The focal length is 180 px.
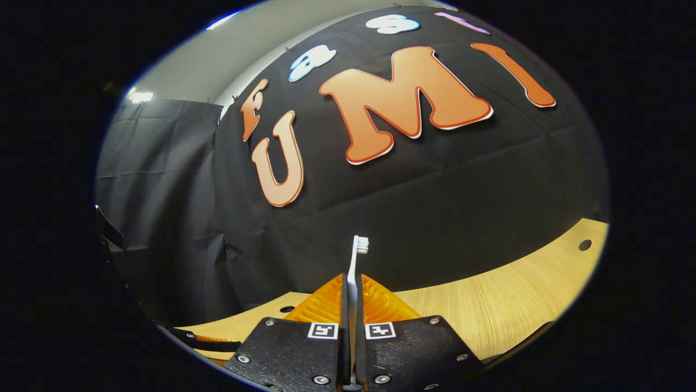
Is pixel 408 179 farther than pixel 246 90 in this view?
No

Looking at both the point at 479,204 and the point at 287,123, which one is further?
the point at 287,123

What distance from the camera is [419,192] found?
0.331 metres

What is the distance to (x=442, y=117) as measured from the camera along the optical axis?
0.904ft

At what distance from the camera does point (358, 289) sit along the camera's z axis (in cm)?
11.4

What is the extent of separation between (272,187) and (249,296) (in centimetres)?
66.7

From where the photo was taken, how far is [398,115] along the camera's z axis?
1.047ft

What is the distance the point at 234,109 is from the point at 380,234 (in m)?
1.070

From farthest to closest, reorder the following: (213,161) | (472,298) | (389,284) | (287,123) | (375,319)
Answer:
(213,161) → (287,123) → (389,284) → (472,298) → (375,319)

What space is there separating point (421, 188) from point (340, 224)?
221 mm

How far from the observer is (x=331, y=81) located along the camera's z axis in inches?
15.08

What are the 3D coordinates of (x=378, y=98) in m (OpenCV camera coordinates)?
(0.064, -0.264, 0.332)

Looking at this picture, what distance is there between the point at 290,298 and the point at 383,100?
0.759 m

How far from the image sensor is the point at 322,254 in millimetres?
482

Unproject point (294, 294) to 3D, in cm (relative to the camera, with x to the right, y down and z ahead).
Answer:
(-21.6, 41.0, 56.0)

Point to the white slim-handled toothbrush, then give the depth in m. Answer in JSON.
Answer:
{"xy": [352, 277], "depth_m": 0.134}

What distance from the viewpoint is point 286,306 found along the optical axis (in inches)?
17.91

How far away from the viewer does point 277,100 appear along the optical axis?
51.7 cm
